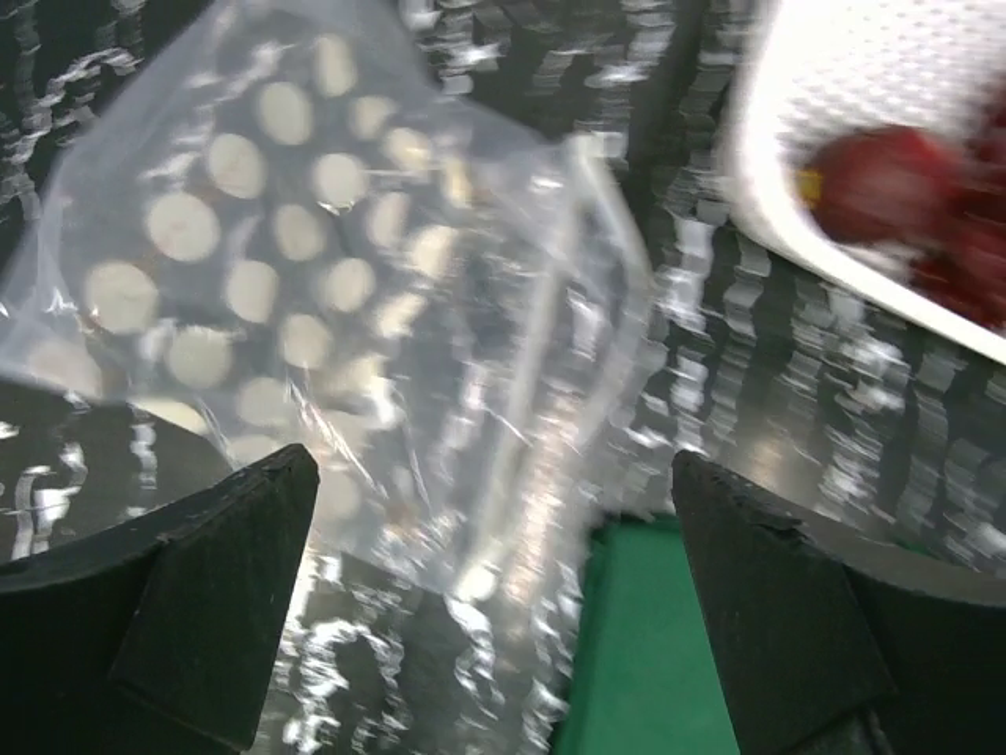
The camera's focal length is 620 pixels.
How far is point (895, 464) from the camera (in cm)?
38.1
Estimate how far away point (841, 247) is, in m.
0.328
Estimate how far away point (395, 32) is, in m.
0.330
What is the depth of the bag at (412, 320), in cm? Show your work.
Actual span ~ 33.0 cm
Endpoints: (91, 126), (606, 438)
Span in the image = sqrt((606 - 91)**2 + (438 - 126)**2) = 602 px
Depth = focal length * actual span / span in the image = 620 * 33.0 / 602 = 34.0 cm
